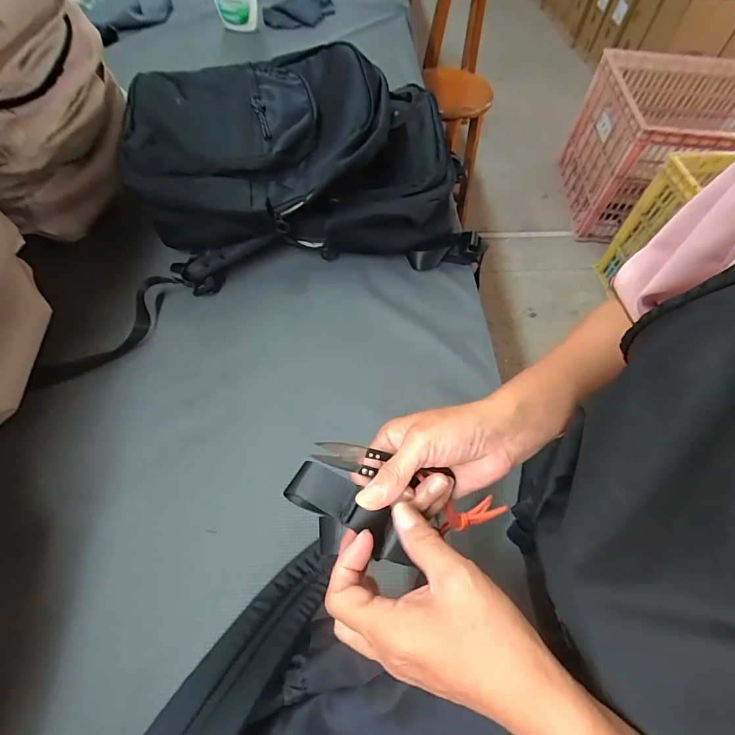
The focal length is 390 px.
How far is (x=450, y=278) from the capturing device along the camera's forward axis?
573 millimetres

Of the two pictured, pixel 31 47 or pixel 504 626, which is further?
pixel 31 47

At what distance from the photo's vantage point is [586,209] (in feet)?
5.770

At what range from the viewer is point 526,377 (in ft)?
0.946

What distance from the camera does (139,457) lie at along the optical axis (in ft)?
1.376

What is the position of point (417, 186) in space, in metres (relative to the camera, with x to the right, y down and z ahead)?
(0.066, -0.242, 0.527)

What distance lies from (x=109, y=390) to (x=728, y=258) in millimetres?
555

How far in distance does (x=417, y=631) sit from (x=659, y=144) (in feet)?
6.021

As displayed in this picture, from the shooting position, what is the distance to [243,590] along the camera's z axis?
365mm

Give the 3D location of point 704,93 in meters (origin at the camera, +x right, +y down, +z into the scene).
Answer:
(1.486, -1.208, 1.737)

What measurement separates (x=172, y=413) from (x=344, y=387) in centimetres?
19.9

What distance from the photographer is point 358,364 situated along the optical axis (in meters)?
0.505

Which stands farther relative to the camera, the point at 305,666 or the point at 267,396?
the point at 267,396

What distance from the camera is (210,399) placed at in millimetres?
462

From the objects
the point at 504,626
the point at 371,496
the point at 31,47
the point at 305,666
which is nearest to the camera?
the point at 504,626

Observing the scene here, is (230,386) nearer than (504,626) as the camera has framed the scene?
No

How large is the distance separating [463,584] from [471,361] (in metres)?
0.346

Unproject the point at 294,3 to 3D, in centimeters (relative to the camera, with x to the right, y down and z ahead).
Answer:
(-20.5, -101.8, 110.1)

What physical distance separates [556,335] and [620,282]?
1359 mm

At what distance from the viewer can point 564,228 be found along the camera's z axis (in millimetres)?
1865

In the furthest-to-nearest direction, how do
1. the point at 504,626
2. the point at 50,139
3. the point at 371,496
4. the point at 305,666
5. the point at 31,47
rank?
the point at 50,139 → the point at 31,47 → the point at 305,666 → the point at 371,496 → the point at 504,626

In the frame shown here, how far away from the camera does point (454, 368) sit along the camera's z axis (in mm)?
504

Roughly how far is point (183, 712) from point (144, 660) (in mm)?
136
